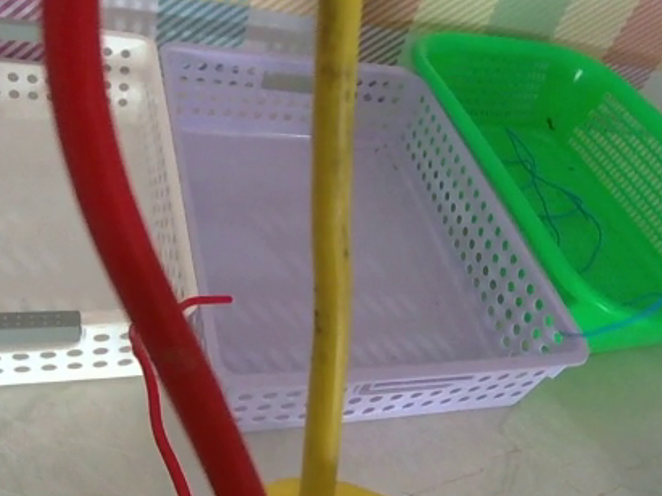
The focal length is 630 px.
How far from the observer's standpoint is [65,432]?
0.365 m

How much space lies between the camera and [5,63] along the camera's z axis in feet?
1.650

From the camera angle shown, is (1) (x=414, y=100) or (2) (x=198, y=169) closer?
(2) (x=198, y=169)

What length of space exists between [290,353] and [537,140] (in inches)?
17.70

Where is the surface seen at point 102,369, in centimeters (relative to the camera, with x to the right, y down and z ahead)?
(-14.2, 7.5, 38.3)

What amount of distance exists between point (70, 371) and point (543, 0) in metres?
0.616

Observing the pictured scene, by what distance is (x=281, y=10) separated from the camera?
64.0 cm

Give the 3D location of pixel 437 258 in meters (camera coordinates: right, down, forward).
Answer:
(0.094, 0.010, 0.565)

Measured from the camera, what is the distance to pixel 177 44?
53.6 cm

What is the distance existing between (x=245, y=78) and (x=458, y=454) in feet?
1.193

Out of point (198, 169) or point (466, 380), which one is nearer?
point (466, 380)

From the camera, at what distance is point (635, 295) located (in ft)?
1.990

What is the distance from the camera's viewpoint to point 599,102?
726 millimetres

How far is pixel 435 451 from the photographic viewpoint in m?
0.431

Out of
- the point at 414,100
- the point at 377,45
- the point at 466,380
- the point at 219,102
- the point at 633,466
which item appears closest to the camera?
the point at 466,380

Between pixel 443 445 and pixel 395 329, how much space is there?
9.8 centimetres

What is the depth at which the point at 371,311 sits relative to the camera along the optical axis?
1.640 ft
